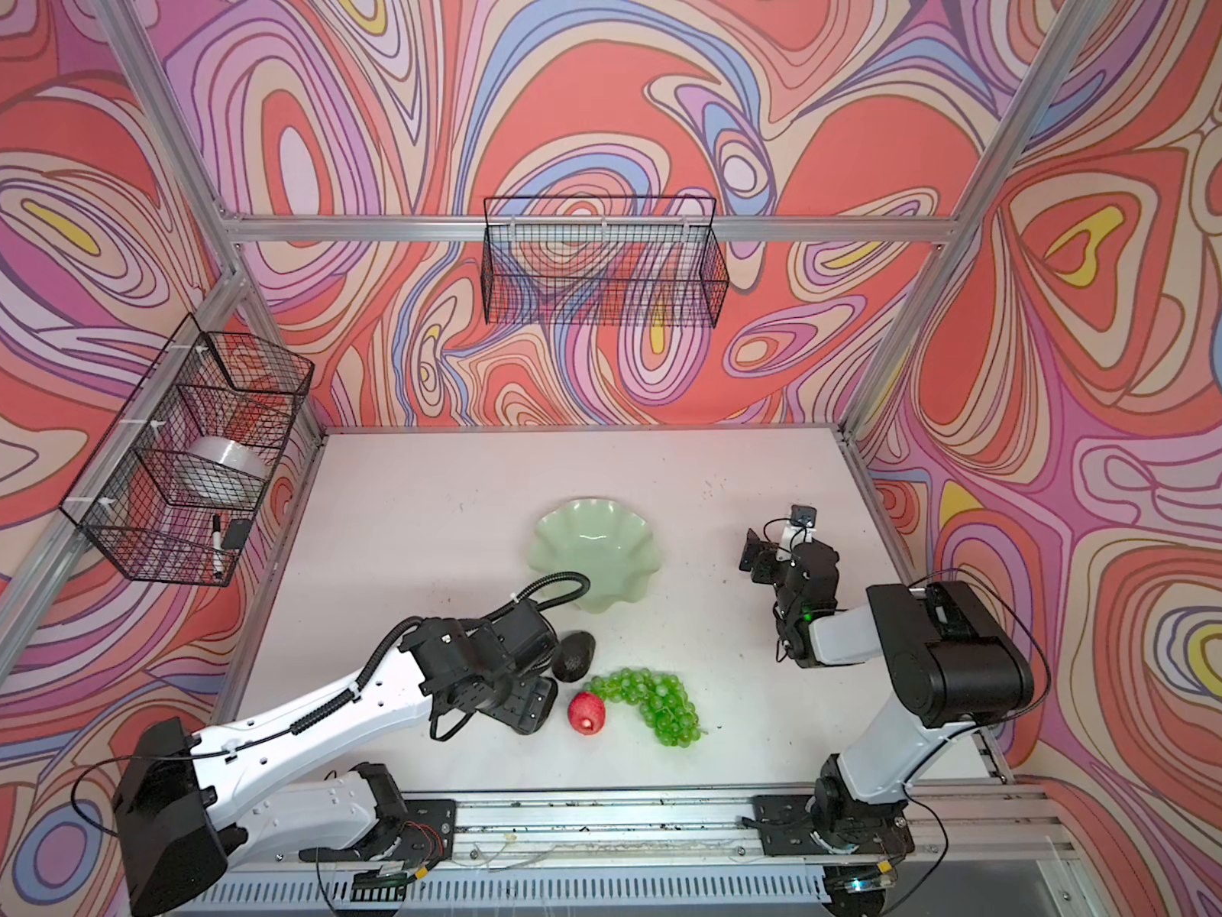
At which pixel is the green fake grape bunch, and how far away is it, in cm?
(664, 704), 82.0 cm
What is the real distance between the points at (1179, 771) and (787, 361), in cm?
81.8
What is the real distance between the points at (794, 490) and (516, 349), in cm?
63.3
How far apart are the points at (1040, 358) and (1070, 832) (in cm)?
64.2
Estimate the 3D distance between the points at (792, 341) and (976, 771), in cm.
78.4
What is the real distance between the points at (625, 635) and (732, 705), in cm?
19.2
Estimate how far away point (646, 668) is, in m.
0.880
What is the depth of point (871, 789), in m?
0.622
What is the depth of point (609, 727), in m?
0.839
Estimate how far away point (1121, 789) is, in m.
0.674
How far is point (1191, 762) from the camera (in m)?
0.598
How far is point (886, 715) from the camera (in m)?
0.584
